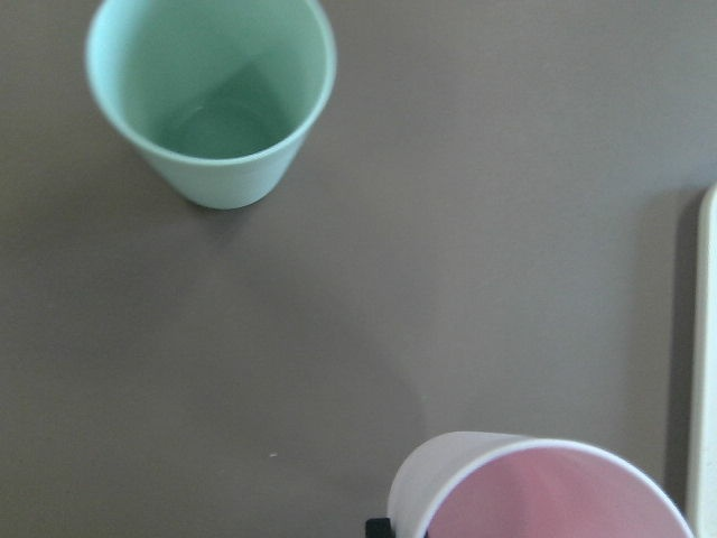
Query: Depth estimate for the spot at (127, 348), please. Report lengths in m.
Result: About 0.245 m.
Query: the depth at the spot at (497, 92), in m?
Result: About 0.305 m.
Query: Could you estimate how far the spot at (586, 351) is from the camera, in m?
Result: About 0.289 m.
